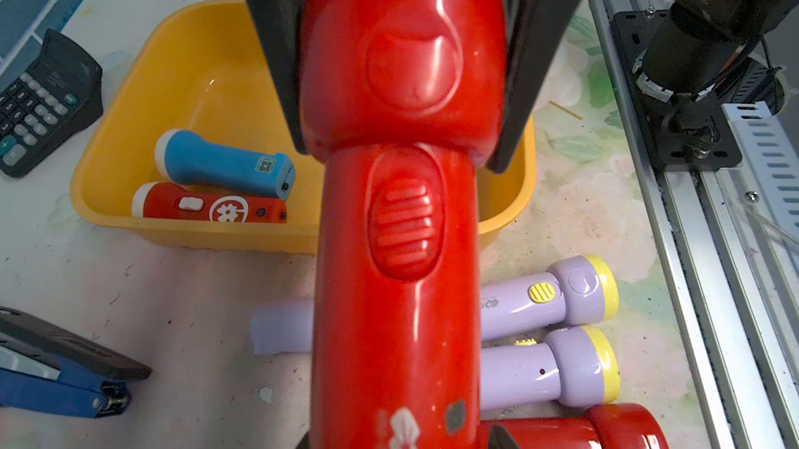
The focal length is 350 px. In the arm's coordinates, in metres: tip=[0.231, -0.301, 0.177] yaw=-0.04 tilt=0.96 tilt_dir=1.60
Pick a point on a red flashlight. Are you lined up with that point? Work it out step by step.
Red flashlight: pixel (398, 275)
Spot straight below the gripper: (404, 431)
Offset right in the picture ≈ 0.003 m
Offset up in the picture ≈ 0.022 m
Picture right, in the arm's axes = (cos(yaw), sin(yaw)) = (cos(-0.04), sin(-0.04)) = (0.999, -0.040)
Picture up, in the arm's axes = (-sin(yaw), cos(yaw)) = (0.040, 0.999)
Move = offset right * picture right + offset up * picture up = 0.003 * (0.999, -0.040) + 0.022 * (0.040, 0.999) = (0.004, 0.022) m
New position = tip + move = (0.231, -0.301) + (0.004, 0.022) = (0.235, -0.279) m
Length of the move = sqrt(0.004^2 + 0.022^2) = 0.022 m
Lined up (within 0.02 m)? 0.022 >= 0.02, so no
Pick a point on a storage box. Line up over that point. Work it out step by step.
Storage box: pixel (119, 112)
Spot straight below the gripper: (404, 431)
Offset right in the picture ≈ -0.252 m
Offset up in the picture ≈ 0.226 m
Picture right, in the arm's axes = (cos(yaw), sin(yaw)) = (cos(-0.04), sin(-0.04)) = (0.999, -0.040)
Picture up, in the arm's axes = (-sin(yaw), cos(yaw)) = (0.040, 0.999)
Move = offset right * picture right + offset up * picture up = -0.252 * (0.999, -0.040) + 0.226 * (0.040, 0.999) = (-0.243, 0.236) m
New position = tip + move = (0.231, -0.301) + (-0.243, 0.236) = (-0.012, -0.065) m
Length of the move = sqrt((-0.243)^2 + 0.236^2) = 0.339 m
Lined up before the move (within 0.02 m)? 0.339 >= 0.02, so no
